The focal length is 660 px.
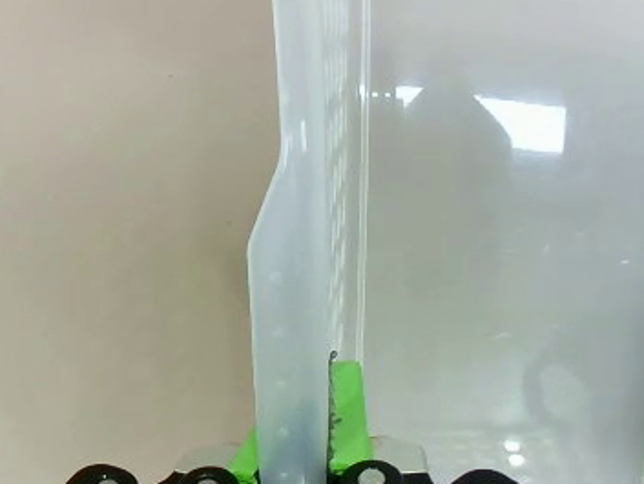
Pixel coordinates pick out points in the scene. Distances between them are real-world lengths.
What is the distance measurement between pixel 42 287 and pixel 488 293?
17.3cm

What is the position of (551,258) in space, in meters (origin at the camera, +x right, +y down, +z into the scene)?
(0.079, 0.006, 0.218)

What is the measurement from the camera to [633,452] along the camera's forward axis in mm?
240

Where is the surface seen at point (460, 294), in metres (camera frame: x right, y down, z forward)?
(0.048, 0.018, 0.226)

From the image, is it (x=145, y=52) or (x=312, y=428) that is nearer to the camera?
(x=312, y=428)

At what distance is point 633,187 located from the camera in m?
0.206

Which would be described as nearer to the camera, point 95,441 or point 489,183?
point 489,183

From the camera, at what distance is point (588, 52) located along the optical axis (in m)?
0.193

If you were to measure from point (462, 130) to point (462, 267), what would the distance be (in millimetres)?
47

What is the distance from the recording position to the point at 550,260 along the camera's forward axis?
0.717ft

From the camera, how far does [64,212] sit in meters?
0.238

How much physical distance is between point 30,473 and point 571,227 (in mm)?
267

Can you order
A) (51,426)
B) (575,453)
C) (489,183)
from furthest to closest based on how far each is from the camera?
1. (51,426)
2. (575,453)
3. (489,183)

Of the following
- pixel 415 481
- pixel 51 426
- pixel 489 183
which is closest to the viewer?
pixel 415 481

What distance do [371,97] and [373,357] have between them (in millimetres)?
93

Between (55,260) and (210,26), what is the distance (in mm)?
111

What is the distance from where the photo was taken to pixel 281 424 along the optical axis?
11.7cm

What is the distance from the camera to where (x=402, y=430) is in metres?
0.246

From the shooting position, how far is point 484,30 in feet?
0.639

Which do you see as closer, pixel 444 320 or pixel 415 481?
pixel 415 481

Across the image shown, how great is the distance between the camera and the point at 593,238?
214 mm

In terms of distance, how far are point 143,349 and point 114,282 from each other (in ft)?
0.097

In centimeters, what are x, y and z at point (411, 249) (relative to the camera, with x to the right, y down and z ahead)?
(3.0, 0.2, 22.2)
